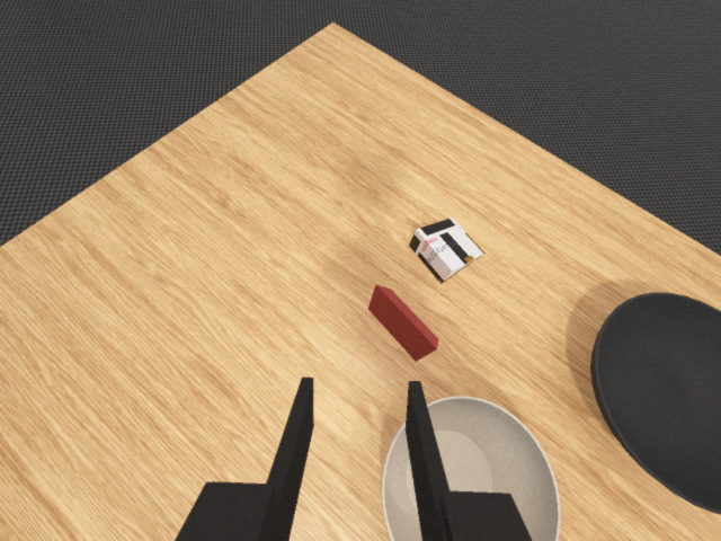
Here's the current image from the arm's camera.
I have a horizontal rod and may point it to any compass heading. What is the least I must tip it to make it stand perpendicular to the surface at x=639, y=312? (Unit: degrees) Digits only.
35
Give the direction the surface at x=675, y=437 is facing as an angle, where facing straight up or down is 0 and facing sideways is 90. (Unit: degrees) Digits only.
9
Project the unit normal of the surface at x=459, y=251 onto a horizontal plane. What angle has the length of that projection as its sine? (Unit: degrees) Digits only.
29
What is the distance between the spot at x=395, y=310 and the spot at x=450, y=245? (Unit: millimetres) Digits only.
124
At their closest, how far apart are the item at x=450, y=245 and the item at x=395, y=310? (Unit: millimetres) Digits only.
48
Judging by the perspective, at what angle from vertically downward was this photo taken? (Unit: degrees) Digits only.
23
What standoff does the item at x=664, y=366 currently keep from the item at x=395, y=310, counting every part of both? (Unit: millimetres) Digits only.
139
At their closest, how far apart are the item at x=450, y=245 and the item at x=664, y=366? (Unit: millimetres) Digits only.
135
